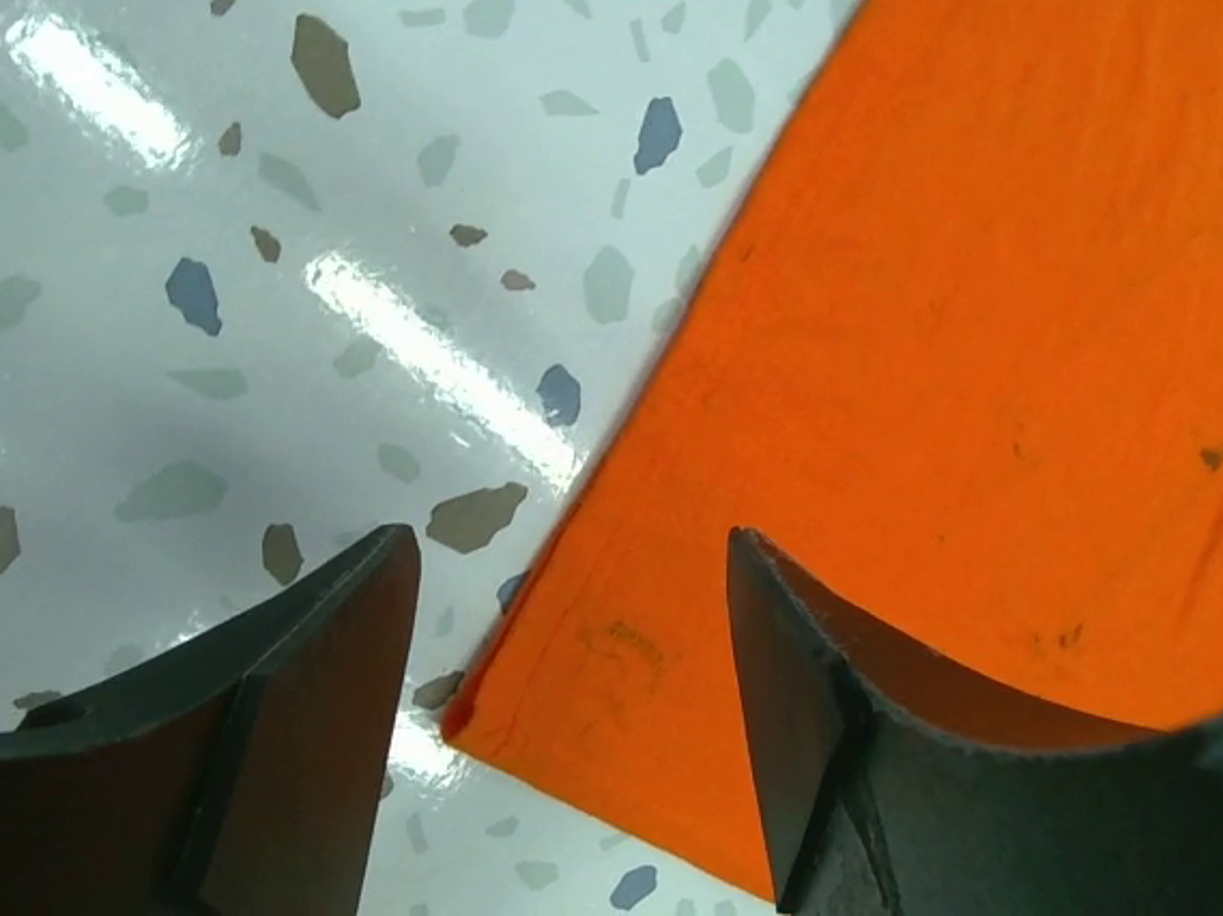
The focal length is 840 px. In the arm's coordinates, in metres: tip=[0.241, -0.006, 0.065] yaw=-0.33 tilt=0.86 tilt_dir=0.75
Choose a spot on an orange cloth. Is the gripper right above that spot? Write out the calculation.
Orange cloth: pixel (976, 366)
Where the gripper would land: (454, 484)
Error right in the image ≈ 0.190 m
Error up in the image ≈ 0.025 m
Image right, in the arm's axes = (cos(yaw), sin(yaw)) = (cos(-0.33), sin(-0.33)) = (0.946, -0.324)
Image up, in the arm's axes = (-sin(yaw), cos(yaw)) = (0.324, 0.946)
Move = error right × image right + error up × image up = 0.190 × (0.946, -0.324) + 0.025 × (0.324, 0.946) = (0.188, -0.038) m
Goal = tip + move = (0.241, -0.006) + (0.188, -0.038) = (0.429, -0.044) m
Length of the move = √(0.188² + (-0.038)²) = 0.192 m
Lined up (within 0.02 m)? 0.192 ≥ 0.02, so no
